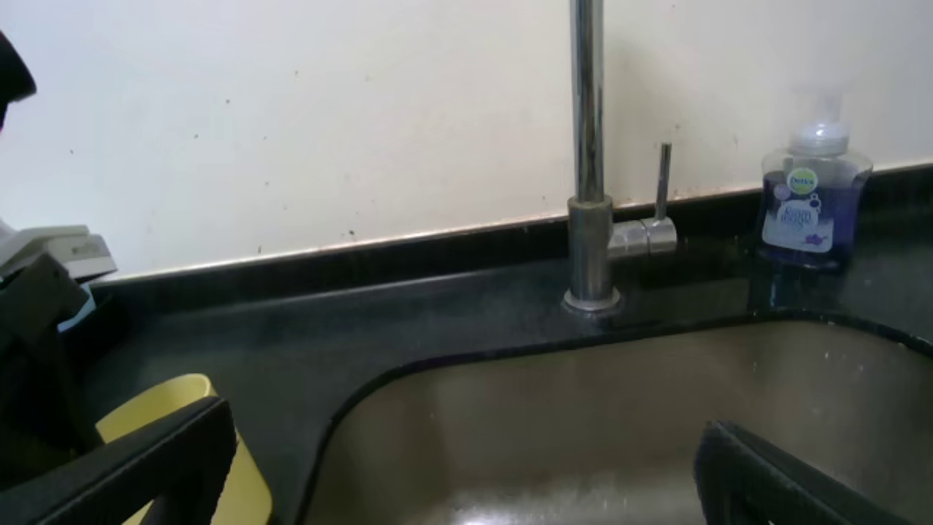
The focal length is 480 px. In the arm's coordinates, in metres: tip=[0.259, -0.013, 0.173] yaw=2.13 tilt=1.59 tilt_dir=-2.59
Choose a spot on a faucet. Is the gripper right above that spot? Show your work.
Faucet: at (586, 162)
Spot straight below the gripper: below the image
Gap right in the image ≈ 0.087 m
Gap up in the image ≈ 0.307 m
Image right, in the arm's axes = (cos(yaw), sin(yaw)) = (cos(2.13), sin(2.13)) = (-0.531, 0.848)
Image up, in the arm's axes = (-sin(yaw), cos(yaw)) = (-0.848, -0.531)
Move = gap right × image right + gap up × image up = 0.087 × (-0.531, 0.848) + 0.307 × (-0.848, -0.531) = (-0.307, -0.089) m
Goal = tip + move = (0.259, -0.013) + (-0.307, -0.089) = (-0.048, -0.102) m
Distance to move = √((-0.307)² + (-0.089)²) = 0.320 m
Lined up (within 0.02 m)? 0.320 ≥ 0.02, so no
